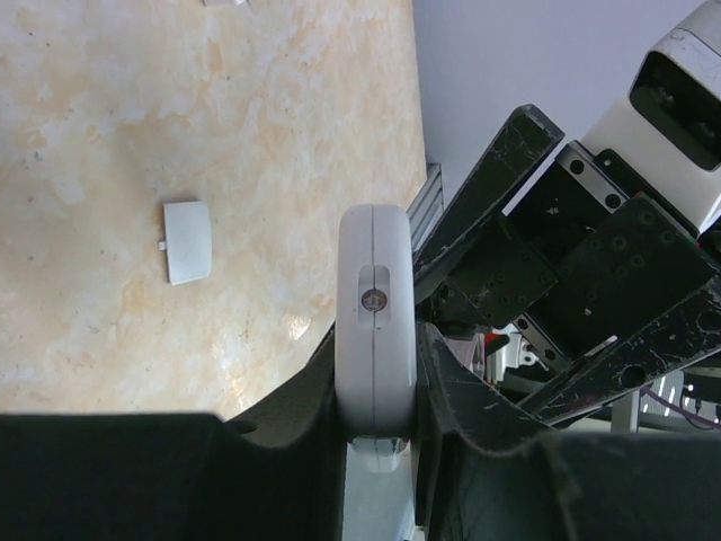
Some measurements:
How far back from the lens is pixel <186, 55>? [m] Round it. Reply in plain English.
Pixel <186, 55> is at a depth of 0.30 m.
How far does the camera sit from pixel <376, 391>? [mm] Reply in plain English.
The camera sees pixel <376, 391> at a depth of 98 mm.
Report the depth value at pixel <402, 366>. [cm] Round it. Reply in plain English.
Relative to the camera, pixel <402, 366> sits at a depth of 10 cm.
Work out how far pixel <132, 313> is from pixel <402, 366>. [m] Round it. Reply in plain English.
The distance of pixel <132, 313> from pixel <402, 366> is about 0.22 m.
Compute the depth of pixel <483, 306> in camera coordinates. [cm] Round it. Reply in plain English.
In camera coordinates, pixel <483, 306> has a depth of 24 cm.
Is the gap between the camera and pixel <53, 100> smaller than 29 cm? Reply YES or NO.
YES
